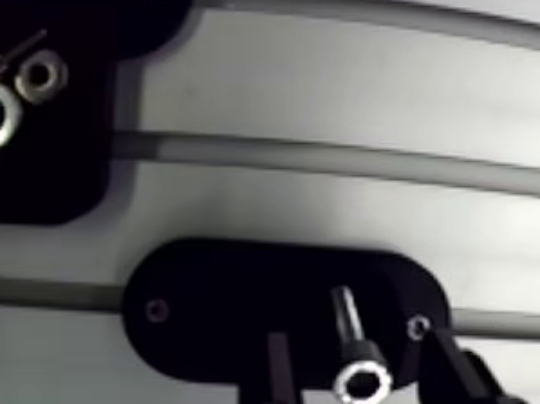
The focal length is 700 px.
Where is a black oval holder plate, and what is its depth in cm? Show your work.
Position in the image: (219, 293)
Edge pixels: (123, 305), (449, 325)
Apparent size = sqrt((449 - 123)^2 + (325 - 305)^2) = 327 px
Actual size: about 10.3 cm
Depth = focal length * actual size / apparent size = 700 * 10.3 / 327 = 22.0 cm
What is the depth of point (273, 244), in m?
0.214
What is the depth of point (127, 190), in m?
0.218
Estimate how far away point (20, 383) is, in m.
0.230
